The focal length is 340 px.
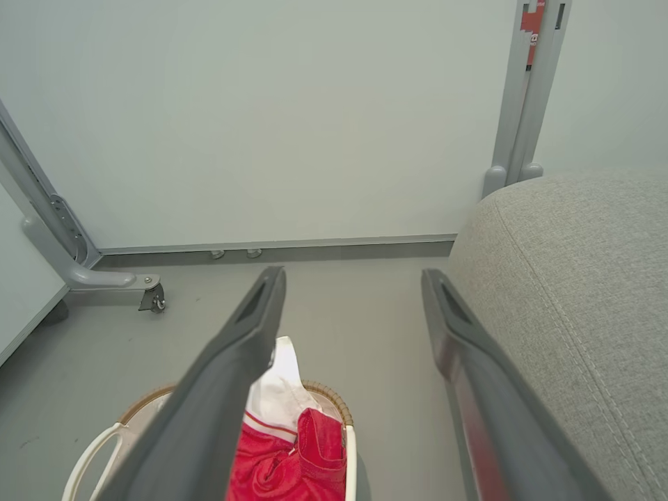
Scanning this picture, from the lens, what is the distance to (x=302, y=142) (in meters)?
0.667

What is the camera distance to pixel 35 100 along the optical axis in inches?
25.62

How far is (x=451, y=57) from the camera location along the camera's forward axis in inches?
21.91

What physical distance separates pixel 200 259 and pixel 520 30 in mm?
864

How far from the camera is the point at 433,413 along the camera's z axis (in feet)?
1.745

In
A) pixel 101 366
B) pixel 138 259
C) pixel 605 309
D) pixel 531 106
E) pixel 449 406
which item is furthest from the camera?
pixel 138 259

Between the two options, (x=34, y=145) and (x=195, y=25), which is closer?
(x=195, y=25)

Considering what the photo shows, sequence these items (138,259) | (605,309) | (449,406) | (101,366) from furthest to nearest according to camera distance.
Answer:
(138,259)
(101,366)
(449,406)
(605,309)

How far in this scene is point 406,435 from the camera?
1.674ft

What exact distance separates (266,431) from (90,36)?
0.700 meters

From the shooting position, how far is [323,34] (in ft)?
1.811

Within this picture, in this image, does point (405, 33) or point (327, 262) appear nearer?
point (405, 33)

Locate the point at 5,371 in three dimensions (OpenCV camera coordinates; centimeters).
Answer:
(-69.3, 25.5, 70.3)

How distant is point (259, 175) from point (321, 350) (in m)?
0.378

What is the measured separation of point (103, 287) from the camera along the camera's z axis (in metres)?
0.758

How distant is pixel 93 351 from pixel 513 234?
2.695 feet

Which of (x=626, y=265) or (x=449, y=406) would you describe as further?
(x=449, y=406)

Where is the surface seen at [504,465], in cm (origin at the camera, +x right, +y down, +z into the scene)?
(2.9, 3.7, 5.6)

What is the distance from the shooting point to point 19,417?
0.612 m

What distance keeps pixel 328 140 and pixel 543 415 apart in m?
0.647

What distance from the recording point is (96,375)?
67.0cm

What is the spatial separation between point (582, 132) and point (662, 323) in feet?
1.733

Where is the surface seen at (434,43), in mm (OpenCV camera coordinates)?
(165, -339, 548)
